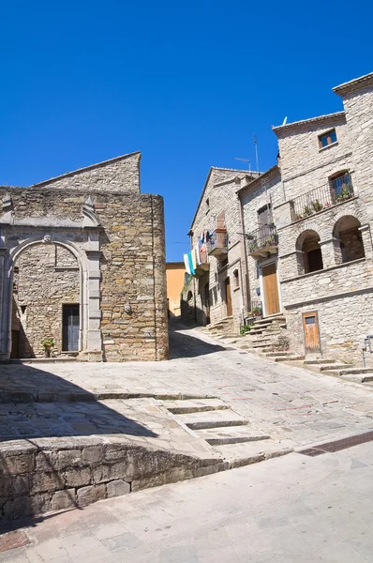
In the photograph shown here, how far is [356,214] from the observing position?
595 inches

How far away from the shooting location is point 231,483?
14.8ft

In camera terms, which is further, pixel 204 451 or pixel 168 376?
pixel 168 376

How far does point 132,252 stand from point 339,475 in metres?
9.70

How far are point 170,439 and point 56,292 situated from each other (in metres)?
13.6

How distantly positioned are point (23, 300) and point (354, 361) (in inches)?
508

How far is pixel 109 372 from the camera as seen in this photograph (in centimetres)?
999

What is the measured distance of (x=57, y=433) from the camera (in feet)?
15.0

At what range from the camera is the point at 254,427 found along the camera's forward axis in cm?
665

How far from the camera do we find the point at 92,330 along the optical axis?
39.8 feet

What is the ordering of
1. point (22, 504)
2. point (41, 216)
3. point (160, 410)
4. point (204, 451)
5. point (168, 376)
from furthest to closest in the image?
point (41, 216) > point (168, 376) > point (160, 410) > point (204, 451) > point (22, 504)

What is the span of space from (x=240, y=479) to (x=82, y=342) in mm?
8331

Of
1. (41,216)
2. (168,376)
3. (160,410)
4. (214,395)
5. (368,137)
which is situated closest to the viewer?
(160,410)

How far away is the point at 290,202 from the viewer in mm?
18391

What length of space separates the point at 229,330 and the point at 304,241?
5866mm

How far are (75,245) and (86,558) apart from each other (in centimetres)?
1055

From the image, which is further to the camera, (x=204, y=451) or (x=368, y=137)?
(x=368, y=137)

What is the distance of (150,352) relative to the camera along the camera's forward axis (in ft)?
41.2

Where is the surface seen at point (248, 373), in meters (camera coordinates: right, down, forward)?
(1.61, 2.39, 11.02)

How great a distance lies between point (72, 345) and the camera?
1767 cm

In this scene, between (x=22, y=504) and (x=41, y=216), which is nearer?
(x=22, y=504)

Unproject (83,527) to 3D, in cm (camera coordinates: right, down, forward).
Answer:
(-84, 200, 347)

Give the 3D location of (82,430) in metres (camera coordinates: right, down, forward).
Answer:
(-1.20, 1.71, 4.91)
